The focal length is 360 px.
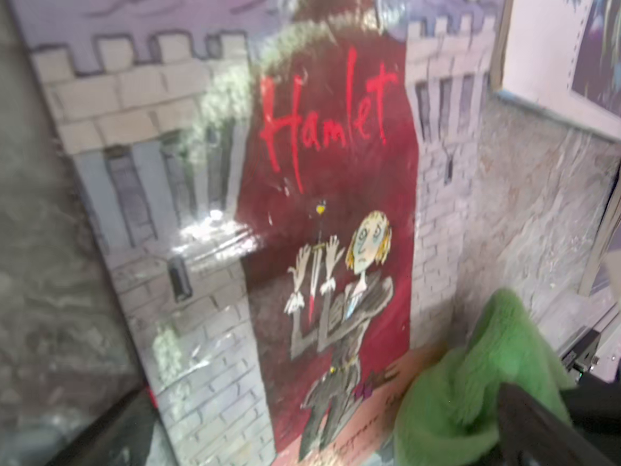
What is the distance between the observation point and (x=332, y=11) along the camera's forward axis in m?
0.096

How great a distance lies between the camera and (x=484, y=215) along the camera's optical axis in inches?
7.27

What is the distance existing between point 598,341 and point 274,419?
48.8 centimetres

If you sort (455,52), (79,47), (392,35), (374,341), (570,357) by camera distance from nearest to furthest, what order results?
(79,47) < (392,35) < (455,52) < (374,341) < (570,357)

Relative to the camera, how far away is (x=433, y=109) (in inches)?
5.31

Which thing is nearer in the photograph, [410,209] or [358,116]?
[358,116]

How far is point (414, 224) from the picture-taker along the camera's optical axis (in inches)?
5.95

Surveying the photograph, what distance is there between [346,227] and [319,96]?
4.5 centimetres

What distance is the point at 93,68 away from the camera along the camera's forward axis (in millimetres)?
70

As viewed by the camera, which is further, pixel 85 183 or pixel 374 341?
pixel 374 341

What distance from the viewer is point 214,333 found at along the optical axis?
0.357 feet

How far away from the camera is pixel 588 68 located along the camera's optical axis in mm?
198

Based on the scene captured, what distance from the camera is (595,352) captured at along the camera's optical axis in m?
0.446

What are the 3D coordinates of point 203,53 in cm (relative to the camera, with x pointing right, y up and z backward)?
(-2.5, 3.9, -8.1)

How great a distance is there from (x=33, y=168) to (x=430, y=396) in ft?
0.570

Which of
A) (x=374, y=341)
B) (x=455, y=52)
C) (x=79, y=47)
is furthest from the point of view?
(x=374, y=341)

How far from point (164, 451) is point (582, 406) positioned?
0.174m

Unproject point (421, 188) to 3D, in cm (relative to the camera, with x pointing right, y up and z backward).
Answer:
(4.7, 1.8, -14.6)

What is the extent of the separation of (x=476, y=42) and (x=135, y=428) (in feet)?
0.549

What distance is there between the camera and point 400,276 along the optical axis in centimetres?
15.6

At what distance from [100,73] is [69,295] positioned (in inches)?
1.79

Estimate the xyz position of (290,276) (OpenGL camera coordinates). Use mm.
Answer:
(-6, -13, -119)

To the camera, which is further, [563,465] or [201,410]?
[201,410]
